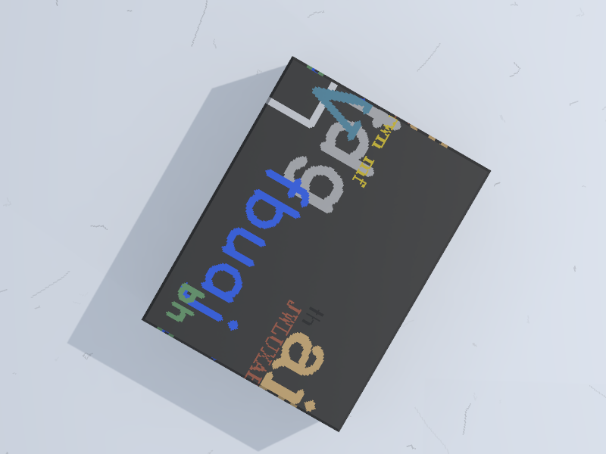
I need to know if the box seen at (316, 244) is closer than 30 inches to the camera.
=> yep
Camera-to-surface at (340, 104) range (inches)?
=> 14.5 inches
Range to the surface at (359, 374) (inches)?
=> 14.7 inches
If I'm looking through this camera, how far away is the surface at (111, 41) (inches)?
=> 15.6 inches
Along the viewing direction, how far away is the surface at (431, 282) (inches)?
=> 15.8 inches
